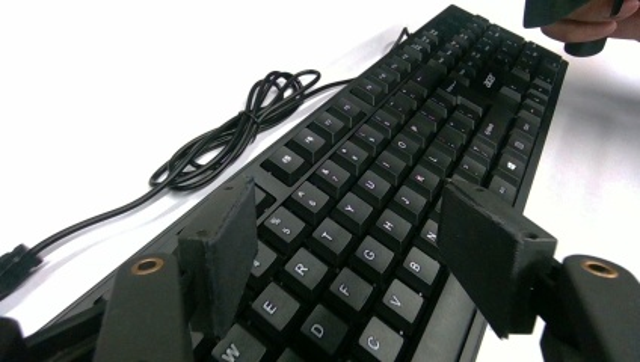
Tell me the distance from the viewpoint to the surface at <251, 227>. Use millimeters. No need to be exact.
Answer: about 98 mm
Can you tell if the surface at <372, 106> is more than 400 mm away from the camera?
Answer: no
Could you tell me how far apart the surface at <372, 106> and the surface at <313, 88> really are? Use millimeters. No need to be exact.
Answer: about 51 mm
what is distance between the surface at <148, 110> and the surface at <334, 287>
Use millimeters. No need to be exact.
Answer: about 154 mm
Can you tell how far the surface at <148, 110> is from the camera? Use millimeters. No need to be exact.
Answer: about 197 mm
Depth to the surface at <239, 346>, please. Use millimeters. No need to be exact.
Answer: about 110 mm
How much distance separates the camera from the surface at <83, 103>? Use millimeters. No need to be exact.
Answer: about 192 mm
